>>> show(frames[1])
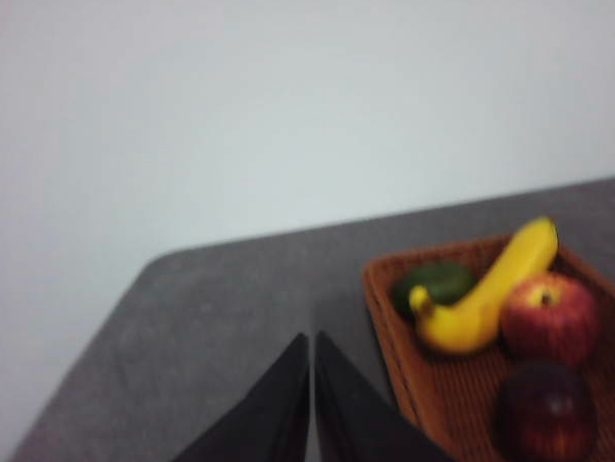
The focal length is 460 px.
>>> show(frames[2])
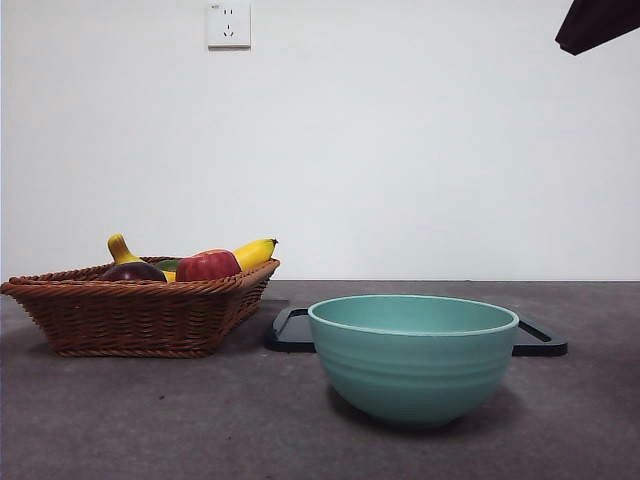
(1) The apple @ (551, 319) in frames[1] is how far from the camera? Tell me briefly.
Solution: 33.3 cm from the camera.
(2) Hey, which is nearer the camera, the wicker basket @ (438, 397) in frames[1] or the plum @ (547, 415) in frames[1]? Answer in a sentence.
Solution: The plum is the nearer one.
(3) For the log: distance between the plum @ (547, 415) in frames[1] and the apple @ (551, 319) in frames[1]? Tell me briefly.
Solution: Approximately 8.7 cm.
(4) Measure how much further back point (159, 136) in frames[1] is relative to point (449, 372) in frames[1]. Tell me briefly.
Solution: by 31.4 cm
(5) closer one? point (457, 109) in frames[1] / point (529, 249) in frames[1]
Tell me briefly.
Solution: Point (529, 249) in frames[1], I think.
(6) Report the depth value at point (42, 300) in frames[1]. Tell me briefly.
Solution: About 78.6 cm.
